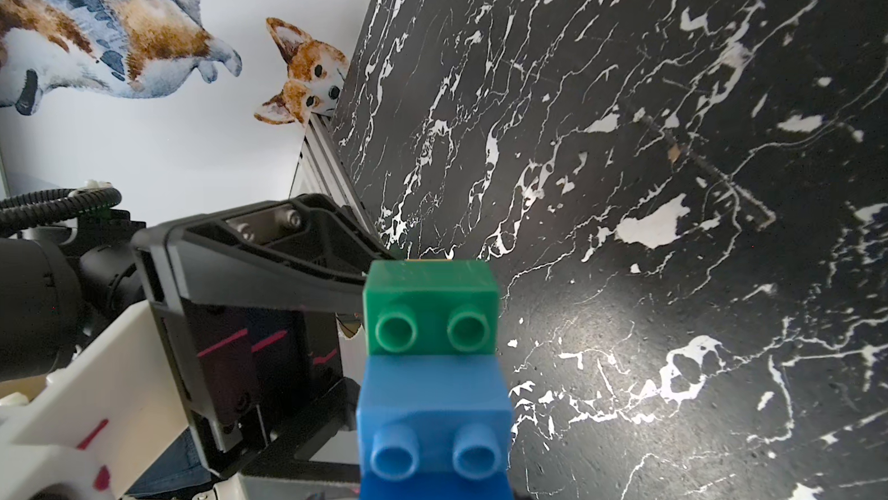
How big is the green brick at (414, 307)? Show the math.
Physical size ≈ 3.0 cm
Opposite edges: (364, 307), (498, 307)
Size in the image = 498 - 364 = 134 px
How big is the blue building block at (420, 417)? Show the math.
Physical size ≈ 3.1 cm
Opposite edges: (357, 417), (512, 417)
Size in the image = 512 - 357 = 155 px
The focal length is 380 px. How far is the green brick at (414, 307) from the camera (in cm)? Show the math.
Depth = focal length · physical size / size in the image = 380 · 3.0 / 134 = 8.5 cm
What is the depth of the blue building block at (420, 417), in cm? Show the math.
Depth = focal length · physical size / size in the image = 380 · 3.1 / 155 = 7.6 cm
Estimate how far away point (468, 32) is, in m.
0.357
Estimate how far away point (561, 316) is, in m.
0.282
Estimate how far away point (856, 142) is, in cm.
16.8
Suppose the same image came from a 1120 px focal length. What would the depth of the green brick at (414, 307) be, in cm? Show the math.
Depth = focal length · physical size / size in the image = 1120 · 3.0 / 134 = 25.1 cm
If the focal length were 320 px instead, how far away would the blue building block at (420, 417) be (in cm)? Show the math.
Depth = focal length · physical size / size in the image = 320 · 3.1 / 155 = 6.4 cm
